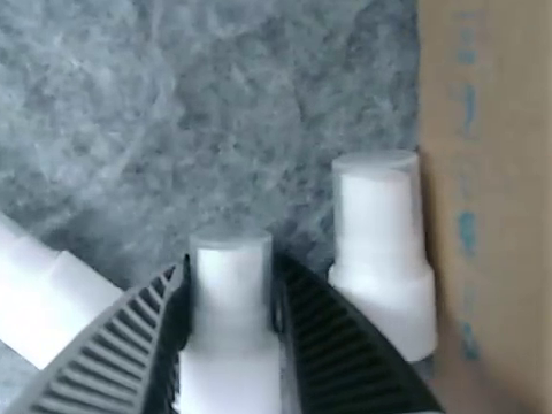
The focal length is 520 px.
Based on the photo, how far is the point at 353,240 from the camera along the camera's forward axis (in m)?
0.119

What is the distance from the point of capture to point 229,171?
0.416ft

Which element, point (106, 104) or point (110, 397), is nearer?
point (110, 397)

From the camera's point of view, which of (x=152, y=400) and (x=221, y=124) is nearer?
(x=152, y=400)

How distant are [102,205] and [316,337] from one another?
62 mm

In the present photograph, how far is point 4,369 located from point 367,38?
0.118m

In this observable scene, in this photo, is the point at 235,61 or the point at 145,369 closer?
the point at 145,369

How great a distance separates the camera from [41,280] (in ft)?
0.389

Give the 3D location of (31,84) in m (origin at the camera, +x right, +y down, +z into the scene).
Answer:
(-0.056, -0.028, 0.117)

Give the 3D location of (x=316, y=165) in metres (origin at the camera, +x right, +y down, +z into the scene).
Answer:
(0.010, -0.010, 0.127)

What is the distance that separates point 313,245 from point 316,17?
2.15 inches

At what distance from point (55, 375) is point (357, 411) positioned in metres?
0.052

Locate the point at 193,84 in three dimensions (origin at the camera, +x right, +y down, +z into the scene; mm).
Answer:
(-19, -28, 120)

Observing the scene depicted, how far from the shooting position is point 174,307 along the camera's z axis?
0.365ft

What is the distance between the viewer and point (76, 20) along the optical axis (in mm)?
114

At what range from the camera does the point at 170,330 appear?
0.107 metres

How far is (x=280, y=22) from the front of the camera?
118 mm

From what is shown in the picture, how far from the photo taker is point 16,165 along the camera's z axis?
122 mm

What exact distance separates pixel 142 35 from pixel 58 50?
0.019m

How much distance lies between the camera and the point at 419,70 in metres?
0.122
